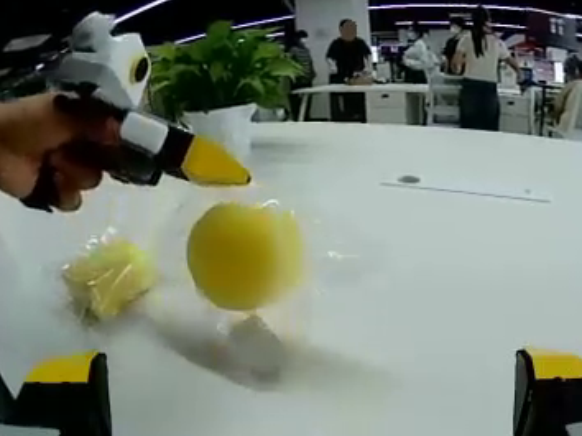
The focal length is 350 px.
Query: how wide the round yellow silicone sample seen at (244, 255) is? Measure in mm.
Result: Approximately 83 mm.
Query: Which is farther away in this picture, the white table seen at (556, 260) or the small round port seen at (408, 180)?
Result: The small round port.
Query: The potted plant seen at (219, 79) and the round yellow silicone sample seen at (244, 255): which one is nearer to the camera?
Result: The round yellow silicone sample.
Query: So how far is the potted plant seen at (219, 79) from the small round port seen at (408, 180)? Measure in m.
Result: Approximately 0.439 m.
